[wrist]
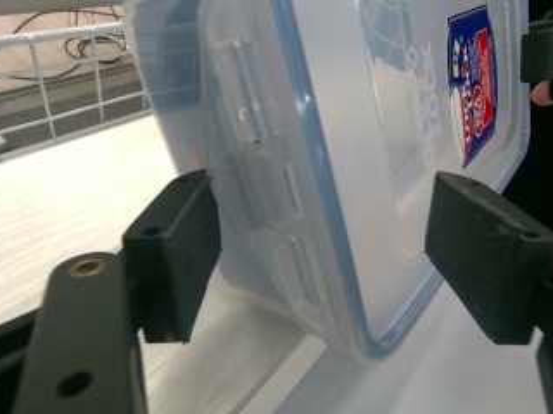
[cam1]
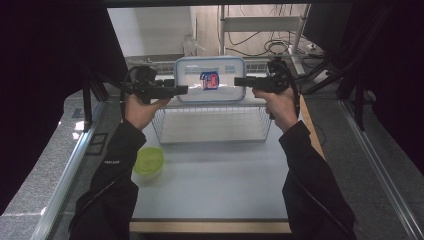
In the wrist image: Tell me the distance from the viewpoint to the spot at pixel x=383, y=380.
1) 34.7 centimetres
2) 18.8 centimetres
1) 34.7 centimetres

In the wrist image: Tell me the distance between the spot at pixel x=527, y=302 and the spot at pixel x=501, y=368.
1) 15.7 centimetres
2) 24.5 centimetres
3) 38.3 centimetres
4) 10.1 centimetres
3) 38.3 centimetres

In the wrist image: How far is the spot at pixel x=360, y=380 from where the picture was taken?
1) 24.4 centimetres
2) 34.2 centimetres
2) 34.2 centimetres

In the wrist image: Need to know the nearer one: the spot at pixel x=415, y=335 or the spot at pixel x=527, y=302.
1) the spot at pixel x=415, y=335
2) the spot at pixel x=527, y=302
2) the spot at pixel x=527, y=302

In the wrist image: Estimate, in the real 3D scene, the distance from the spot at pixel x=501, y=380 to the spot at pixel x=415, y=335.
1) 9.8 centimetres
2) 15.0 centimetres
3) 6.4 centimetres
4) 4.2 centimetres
1) 9.8 centimetres

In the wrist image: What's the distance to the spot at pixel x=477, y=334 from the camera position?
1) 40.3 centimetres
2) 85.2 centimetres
1) 40.3 centimetres

